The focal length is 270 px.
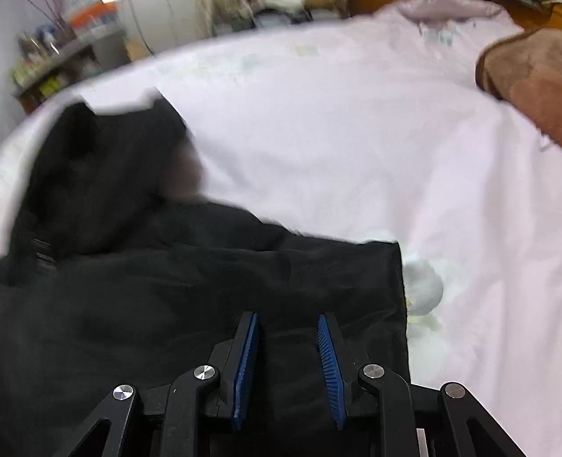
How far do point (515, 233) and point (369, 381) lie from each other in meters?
0.199

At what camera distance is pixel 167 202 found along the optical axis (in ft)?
0.640

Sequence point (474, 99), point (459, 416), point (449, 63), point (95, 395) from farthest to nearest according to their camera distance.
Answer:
1. point (449, 63)
2. point (474, 99)
3. point (95, 395)
4. point (459, 416)

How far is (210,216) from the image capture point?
17.6cm

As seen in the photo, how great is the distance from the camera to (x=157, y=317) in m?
0.114

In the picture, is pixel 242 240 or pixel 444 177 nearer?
pixel 242 240

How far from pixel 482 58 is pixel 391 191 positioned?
46.3 cm

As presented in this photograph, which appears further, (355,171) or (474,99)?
(474,99)

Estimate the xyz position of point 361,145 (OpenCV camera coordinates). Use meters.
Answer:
(0.078, -0.083, 0.251)

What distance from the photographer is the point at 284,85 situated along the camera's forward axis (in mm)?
371

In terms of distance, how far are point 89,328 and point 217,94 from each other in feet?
1.256

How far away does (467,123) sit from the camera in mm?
270

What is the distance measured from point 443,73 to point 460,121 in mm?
235

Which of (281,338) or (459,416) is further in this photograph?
(281,338)

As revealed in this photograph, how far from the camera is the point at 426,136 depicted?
25.8cm

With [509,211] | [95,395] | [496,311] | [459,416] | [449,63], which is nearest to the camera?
[459,416]

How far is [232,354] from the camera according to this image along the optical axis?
8.1cm

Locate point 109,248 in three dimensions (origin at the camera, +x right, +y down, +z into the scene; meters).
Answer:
(-0.124, 0.012, 0.169)

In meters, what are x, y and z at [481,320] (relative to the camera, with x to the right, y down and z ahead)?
(0.123, 0.054, 0.127)

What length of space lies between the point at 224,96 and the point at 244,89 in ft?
0.111

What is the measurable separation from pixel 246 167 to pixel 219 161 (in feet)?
0.109

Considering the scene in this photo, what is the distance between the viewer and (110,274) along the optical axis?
0.133m

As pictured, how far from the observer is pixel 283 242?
159mm
